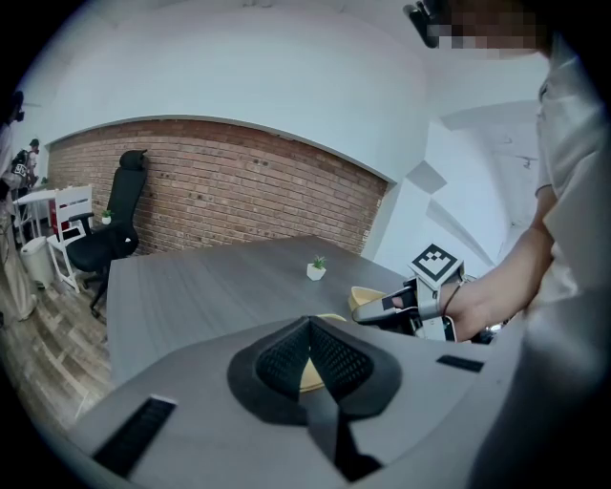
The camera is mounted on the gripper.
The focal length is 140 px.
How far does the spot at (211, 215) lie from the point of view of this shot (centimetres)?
102.1 centimetres

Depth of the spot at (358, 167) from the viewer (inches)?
43.0 inches

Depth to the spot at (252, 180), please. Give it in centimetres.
99.5 centimetres

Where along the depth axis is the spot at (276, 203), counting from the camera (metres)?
1.089 metres

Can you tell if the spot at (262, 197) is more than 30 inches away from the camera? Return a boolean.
True

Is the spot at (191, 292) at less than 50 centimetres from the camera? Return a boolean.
True

